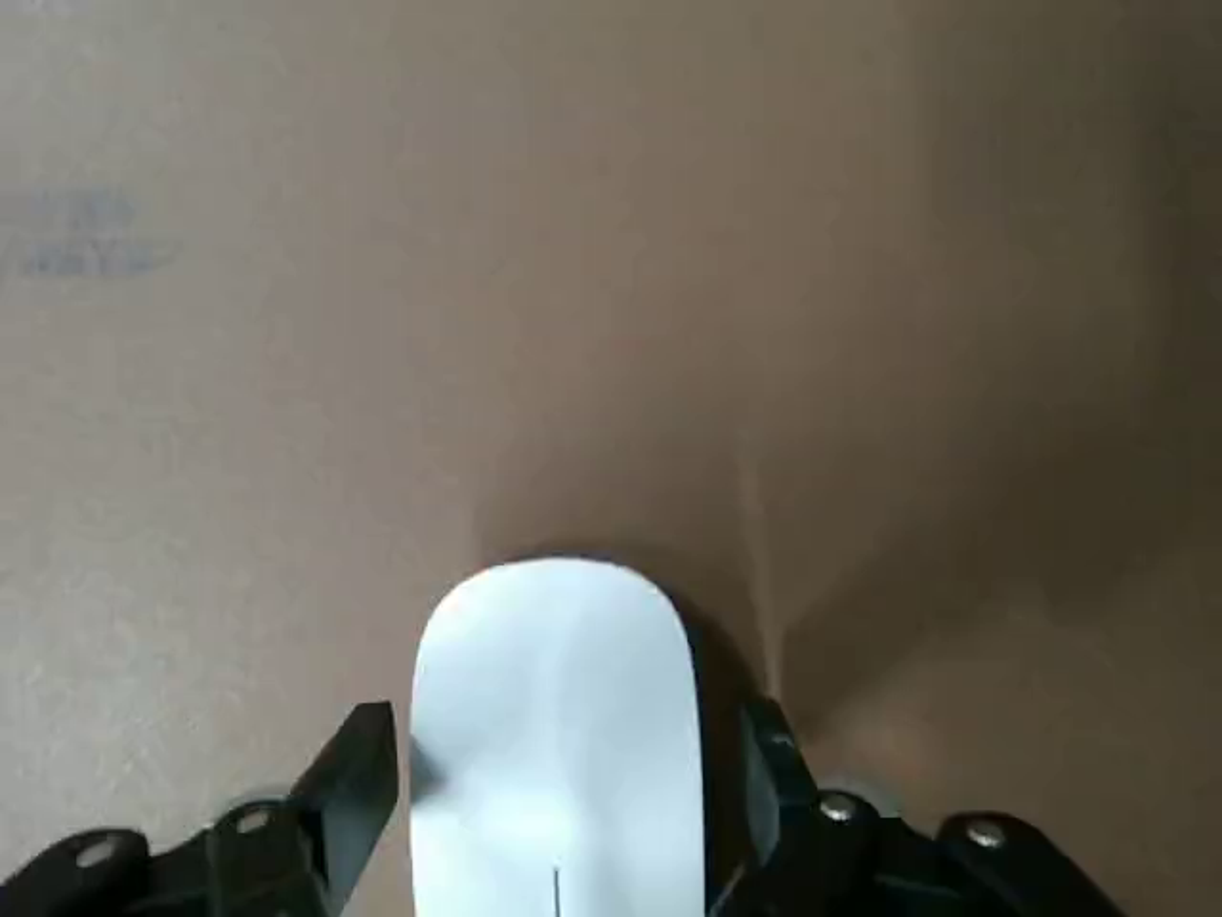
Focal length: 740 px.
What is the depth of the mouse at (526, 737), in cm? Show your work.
Actual span ≈ 5.7 cm
Edges: (409, 737), (699, 737)
Span in the image = 699 - 409 = 290 px
Distance from the camera = focal length · actual span / span in the image = 740 · 5.7 / 290 = 14.5 cm
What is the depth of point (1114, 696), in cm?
16.0
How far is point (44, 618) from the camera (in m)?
0.160
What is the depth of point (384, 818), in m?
0.137
